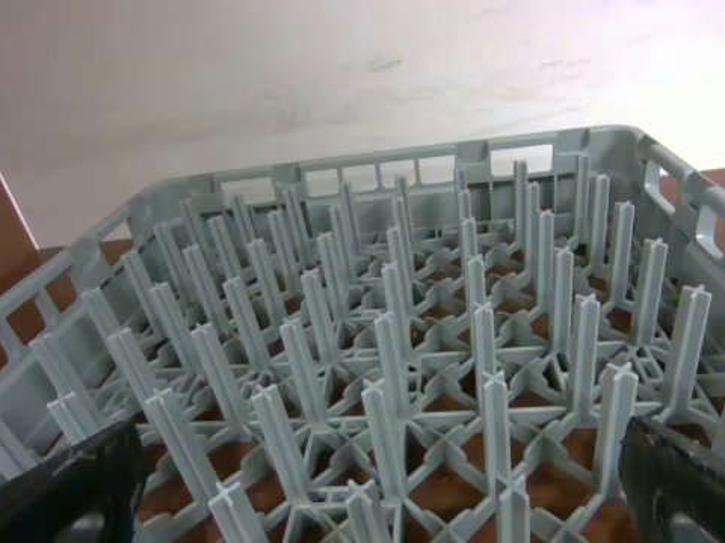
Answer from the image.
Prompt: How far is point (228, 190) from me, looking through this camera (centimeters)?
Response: The camera is 53.8 cm from point (228, 190).

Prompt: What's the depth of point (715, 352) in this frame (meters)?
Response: I'd estimate 0.305 m.

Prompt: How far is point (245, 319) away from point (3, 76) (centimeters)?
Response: I'd say 50.2 cm.

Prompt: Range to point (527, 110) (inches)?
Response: I'd say 21.7 in.

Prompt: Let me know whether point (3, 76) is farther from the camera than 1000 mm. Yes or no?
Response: No.

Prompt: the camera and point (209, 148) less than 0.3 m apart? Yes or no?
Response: No.

